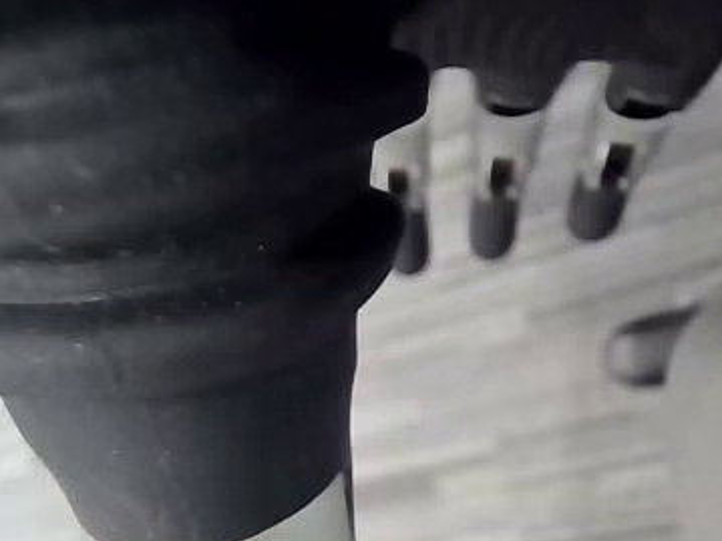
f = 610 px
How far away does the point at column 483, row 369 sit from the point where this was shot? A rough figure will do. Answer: 614 mm.
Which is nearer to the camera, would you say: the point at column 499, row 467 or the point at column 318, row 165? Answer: The point at column 318, row 165.
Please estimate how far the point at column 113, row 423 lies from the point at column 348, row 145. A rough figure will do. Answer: 37 mm.
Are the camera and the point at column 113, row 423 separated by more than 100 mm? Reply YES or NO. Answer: NO.
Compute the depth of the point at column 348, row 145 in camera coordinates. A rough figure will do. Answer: 66 mm.
